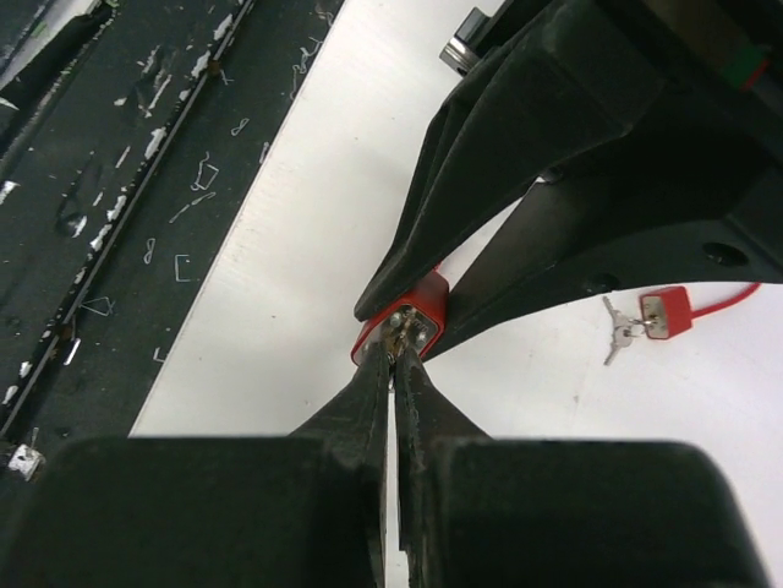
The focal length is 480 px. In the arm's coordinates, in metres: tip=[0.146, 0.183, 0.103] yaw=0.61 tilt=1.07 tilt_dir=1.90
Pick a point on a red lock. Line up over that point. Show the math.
Red lock: pixel (414, 321)
Spot straight below the gripper: (307, 360)
Offset right in the picture ≈ 0.006 m
Offset up in the picture ≈ 0.013 m
Picture right, in the arm's axes = (cos(yaw), sin(yaw)) = (cos(0.61), sin(0.61)) = (0.820, 0.573)
Picture up, in the arm's axes = (-sin(yaw), cos(yaw)) = (-0.573, 0.820)
Move = offset right · picture right + offset up · picture up = 0.006 · (0.820, 0.573) + 0.013 · (-0.573, 0.820) = (-0.003, 0.014) m
Target = tip + move = (0.146, 0.183) + (-0.003, 0.014) = (0.143, 0.197) m
Distance to move = √((-0.003)² + 0.014²) = 0.014 m
Lined up before moving (within 0.02 m)? 0.014 < 0.02, so yes
